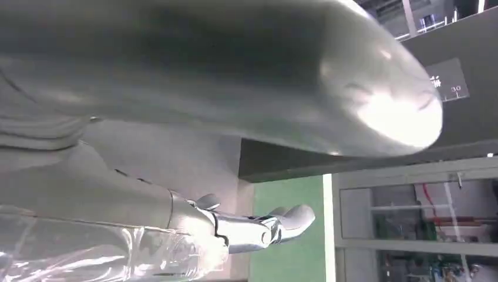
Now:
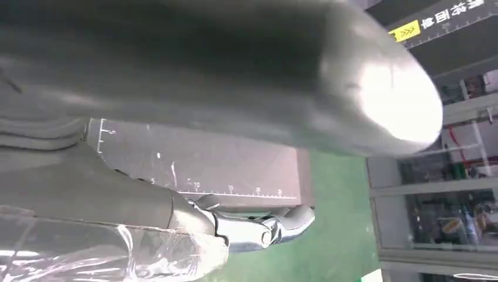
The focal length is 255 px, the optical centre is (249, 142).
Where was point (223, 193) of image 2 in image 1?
hidden
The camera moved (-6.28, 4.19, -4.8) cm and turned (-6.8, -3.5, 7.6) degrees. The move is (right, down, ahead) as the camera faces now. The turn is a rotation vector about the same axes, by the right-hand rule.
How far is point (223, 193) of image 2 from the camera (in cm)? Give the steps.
Same point in image 1: hidden, so can't triangulate
Depth: about 28.9 cm
